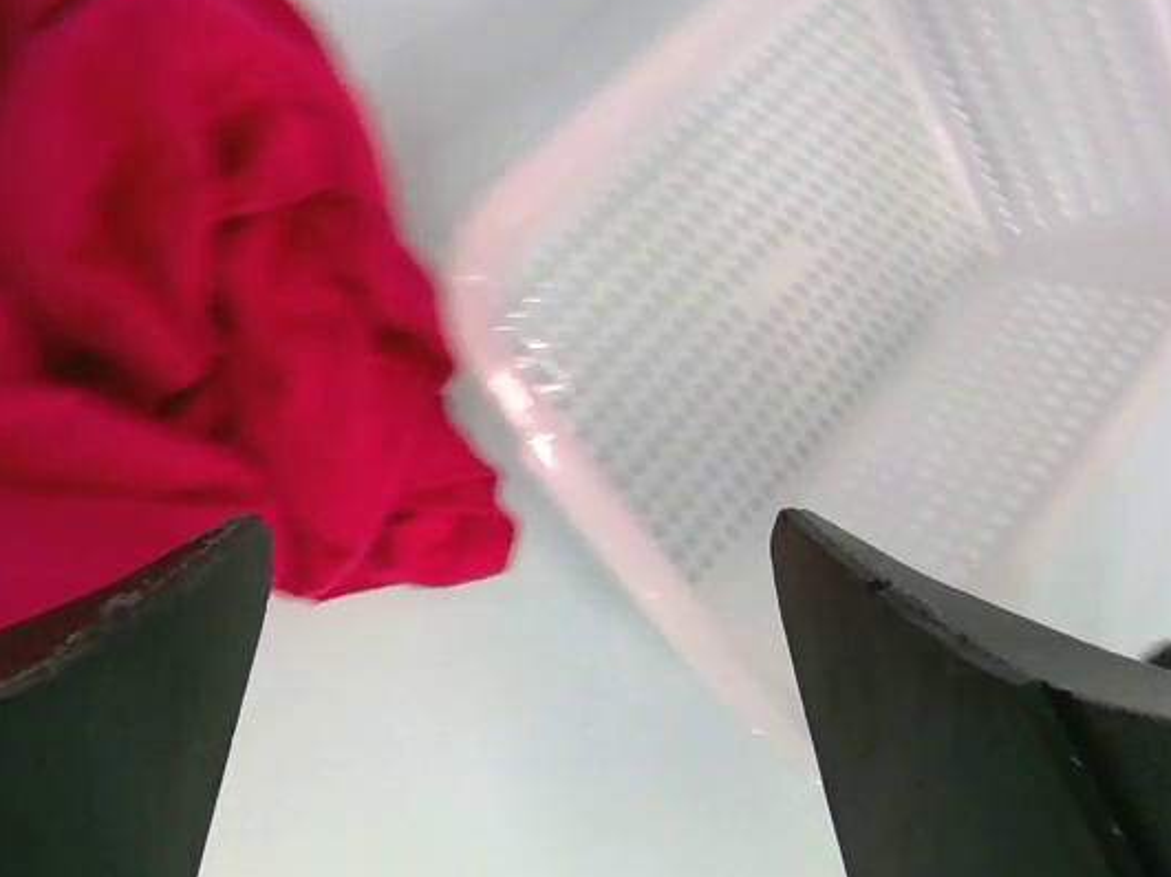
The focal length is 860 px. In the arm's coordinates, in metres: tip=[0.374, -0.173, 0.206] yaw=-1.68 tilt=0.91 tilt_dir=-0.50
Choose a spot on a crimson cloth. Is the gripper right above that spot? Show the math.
Crimson cloth: pixel (129, 302)
Going straight down, the gripper lands at: (341, 465)
Error right in the picture ~ -0.058 m
Error up in the picture ~ 0.049 m
Picture right, in the arm's axes = (cos(yaw), sin(yaw)) = (cos(-1.68), sin(-1.68)) = (-0.109, -0.994)
Picture up, in the arm's axes = (-sin(yaw), cos(yaw)) = (0.994, -0.109)
Move = error right * picture right + error up * picture up = -0.058 * (-0.109, -0.994) + 0.049 * (0.994, -0.109) = (0.055, 0.052) m
New position = tip + move = (0.374, -0.173) + (0.055, 0.052) = (0.429, -0.121) m
Length of the move = sqrt(0.055**2 + 0.052**2) = 0.076 m
Lined up (within 0.02 m)? 0.076 >= 0.02, so no
